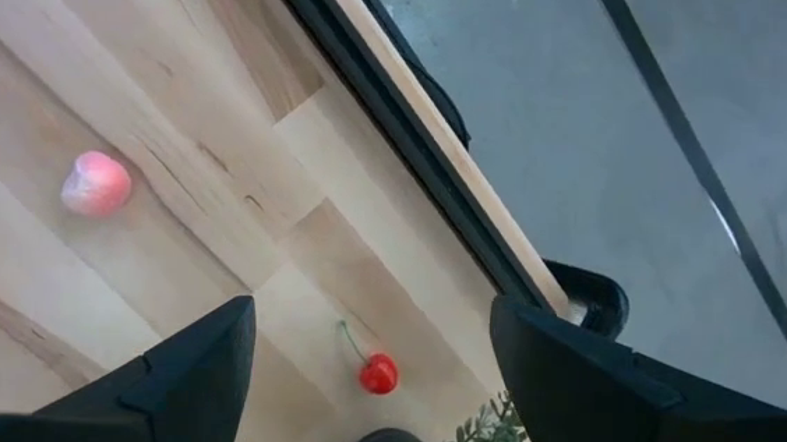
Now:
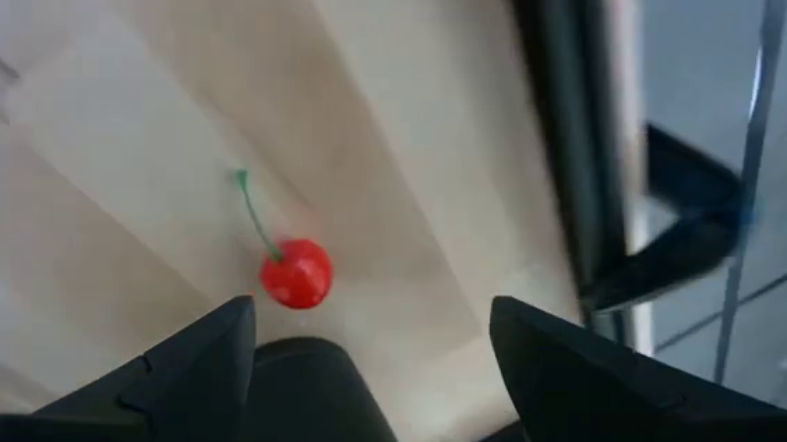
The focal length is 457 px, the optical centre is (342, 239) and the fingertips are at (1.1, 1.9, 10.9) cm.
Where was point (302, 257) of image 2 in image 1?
[380, 361]
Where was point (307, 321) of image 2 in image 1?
[386, 415]
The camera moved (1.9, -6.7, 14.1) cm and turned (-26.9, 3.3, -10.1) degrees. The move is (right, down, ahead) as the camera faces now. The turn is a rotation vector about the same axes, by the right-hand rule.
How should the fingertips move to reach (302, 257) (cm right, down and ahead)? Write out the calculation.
Match in image 1: (380, 361)
Lens distortion: small
Without the rotation = (380, 361) rotated by (26.9, -3.3, 10.1) degrees = (350, 146)
Disparity in y = 146 − 257 = -111 px
Pixels from centre = 146 − 239 = -93 px
Depth = (focal length × move down − pixels from centre × move ahead) ÷ disparity = (457 × (-6.7) − (-93) × 14.1) ÷ (-111) = (-3061.9 − (-1311.3)) ÷ (-111) = -1750.6 ÷ (-111) = 15.8 cm
Right of the camera = (x − centre x) × depth ÷ focal length = (302 − 342) × 15.8 ÷ 457 = -1.4 cm
Down from the camera = (y − centre y) × depth ÷ focal length = (257 − 239) × 15.8 ÷ 457 = 0.6 cm
From the fingertips = (right, down, depth) − fingertips = (-1.4, 0.6, 15.8) − (1.1, 1.9, 10.9) = (-2.5, -1.3, 4.9) cm
Between the fingers? no
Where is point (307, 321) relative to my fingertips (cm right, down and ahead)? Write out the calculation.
Match in image 1: (386, 415)
Lens distortion: small
Without the rotation = (386, 415) rotated by (26.9, -3.3, 10.1) degrees = (346, 195)
Disparity in y = 195 − 321 = -126 px
Pixels from centre = 195 − 239 = -44 px
Depth = (focal length × move down − pixels from centre × move ahead) ÷ disparity = (457 × (-6.7) − (-44) × 14.1) ÷ (-126) = (-3061.9 − (-620.4)) ÷ (-126) = -2441.5 ÷ (-126) = 19.4 cm
Right of the camera = (x − centre x) × depth ÷ focal length = (307 − 342) × 19.4 ÷ 457 = -1.5 cm
Down from the camera = (y − centre y) × depth ÷ focal length = (321 − 239) × 19.4 ÷ 457 = 3.5 cm
From the fingertips = (right, down, depth) − fingertips = (-1.5, 3.5, 19.4) − (1.1, 1.9, 10.9) = (-2.6, 1.6, 8.5) cm
Between the fingers? no
